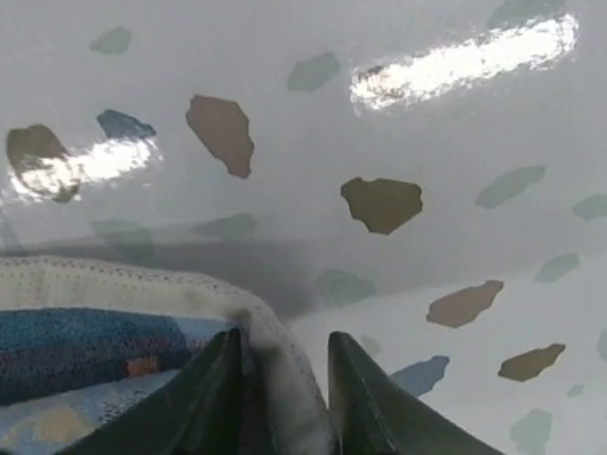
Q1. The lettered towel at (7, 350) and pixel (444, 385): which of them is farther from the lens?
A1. pixel (444, 385)

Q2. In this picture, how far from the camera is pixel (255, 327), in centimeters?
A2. about 15.2 centimeters

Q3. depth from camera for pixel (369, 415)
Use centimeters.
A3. about 9.2 centimeters

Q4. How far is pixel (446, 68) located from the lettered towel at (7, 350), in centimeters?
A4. about 12.3 centimeters

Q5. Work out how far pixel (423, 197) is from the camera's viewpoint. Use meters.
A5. about 0.151 meters

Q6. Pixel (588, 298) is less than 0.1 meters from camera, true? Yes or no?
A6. no

